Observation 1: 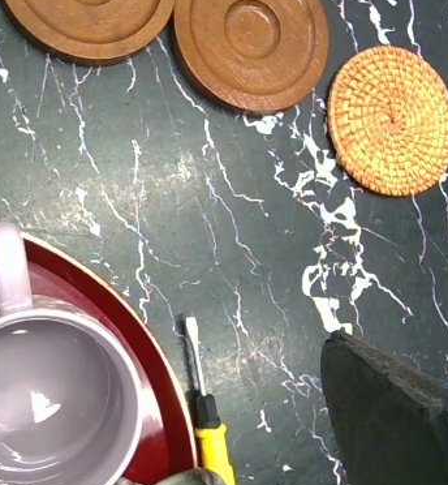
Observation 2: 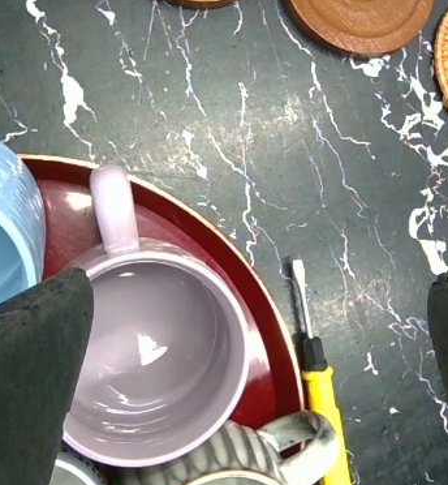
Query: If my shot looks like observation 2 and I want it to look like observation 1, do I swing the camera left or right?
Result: Right
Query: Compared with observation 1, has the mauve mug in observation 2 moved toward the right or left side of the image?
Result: Right
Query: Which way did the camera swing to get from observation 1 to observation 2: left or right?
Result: Left
